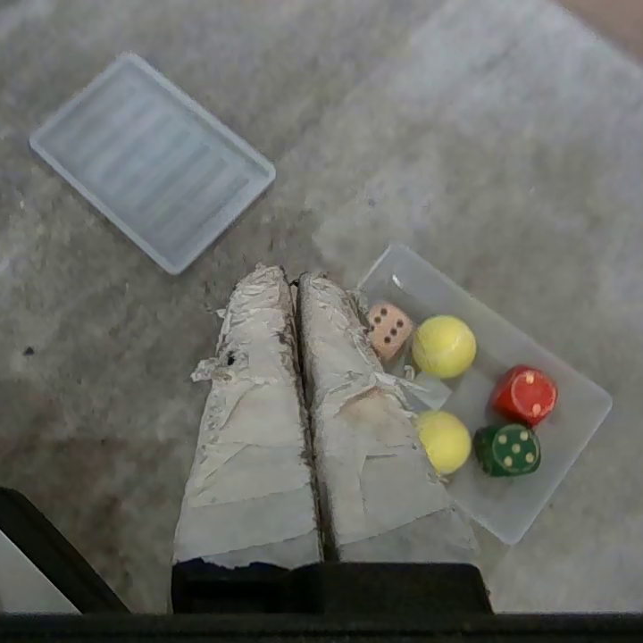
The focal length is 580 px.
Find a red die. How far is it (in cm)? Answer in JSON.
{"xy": [523, 398], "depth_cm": 57.0}
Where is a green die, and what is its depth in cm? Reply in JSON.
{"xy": [508, 449], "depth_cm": 55.8}
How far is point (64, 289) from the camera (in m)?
0.683
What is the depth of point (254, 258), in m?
0.676
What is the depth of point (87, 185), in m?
0.712
